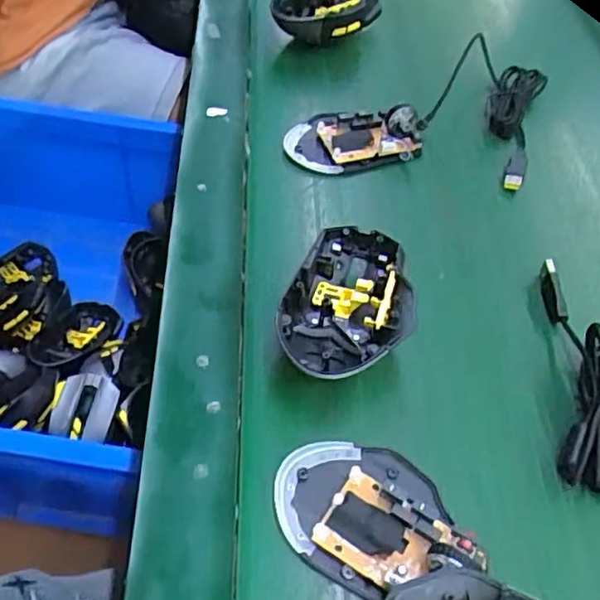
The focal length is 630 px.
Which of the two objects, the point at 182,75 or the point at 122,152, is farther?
the point at 182,75

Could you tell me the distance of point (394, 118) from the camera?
49.4 cm

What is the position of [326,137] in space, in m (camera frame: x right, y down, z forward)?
(0.021, -0.129, 0.502)

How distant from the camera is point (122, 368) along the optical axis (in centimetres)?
64.0

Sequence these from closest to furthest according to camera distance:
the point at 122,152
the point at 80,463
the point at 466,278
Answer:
the point at 466,278, the point at 80,463, the point at 122,152

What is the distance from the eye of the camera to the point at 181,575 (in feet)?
0.994

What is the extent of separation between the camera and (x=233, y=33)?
61.2 cm

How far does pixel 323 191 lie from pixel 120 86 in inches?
17.38

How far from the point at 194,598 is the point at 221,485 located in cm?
5.6

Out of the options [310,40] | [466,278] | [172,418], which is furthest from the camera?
[310,40]

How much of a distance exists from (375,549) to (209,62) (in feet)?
1.466

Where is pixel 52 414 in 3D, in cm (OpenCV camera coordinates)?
(-23.3, 10.8, 59.6)

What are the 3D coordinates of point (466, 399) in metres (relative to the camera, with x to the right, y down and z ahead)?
(0.098, 0.058, 0.372)

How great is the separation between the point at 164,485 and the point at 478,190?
318 millimetres

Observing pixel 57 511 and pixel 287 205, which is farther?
pixel 57 511

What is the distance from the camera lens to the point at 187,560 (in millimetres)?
307

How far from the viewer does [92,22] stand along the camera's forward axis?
34.28 inches

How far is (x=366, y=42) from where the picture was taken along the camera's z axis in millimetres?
609

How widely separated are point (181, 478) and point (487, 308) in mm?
225

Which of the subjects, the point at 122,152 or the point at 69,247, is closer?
the point at 122,152

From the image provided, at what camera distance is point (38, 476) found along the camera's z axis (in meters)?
0.566

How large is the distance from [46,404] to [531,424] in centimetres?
43.4

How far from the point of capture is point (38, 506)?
0.632 meters
